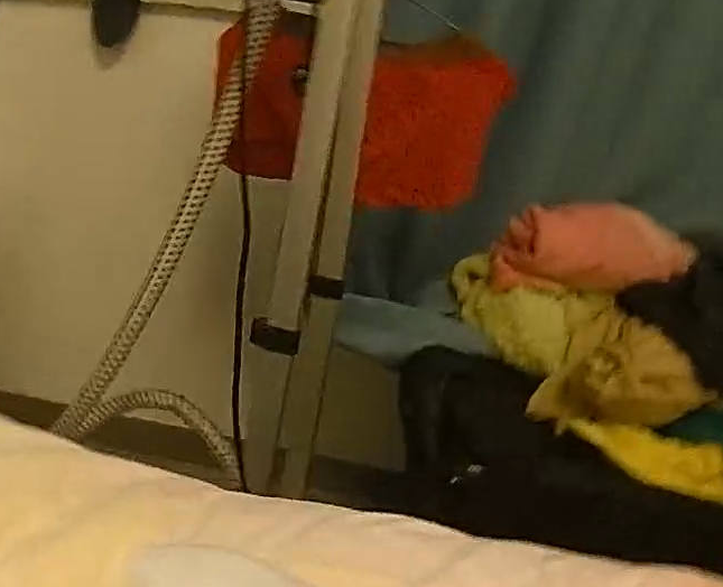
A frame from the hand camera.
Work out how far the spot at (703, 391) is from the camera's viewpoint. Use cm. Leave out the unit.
98.1
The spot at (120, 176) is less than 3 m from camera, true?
yes
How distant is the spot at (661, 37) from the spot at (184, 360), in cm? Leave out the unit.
101.6
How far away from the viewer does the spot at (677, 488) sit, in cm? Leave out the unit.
87.5
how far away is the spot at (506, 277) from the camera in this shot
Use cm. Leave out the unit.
115.8
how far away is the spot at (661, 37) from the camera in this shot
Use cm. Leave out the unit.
128.0
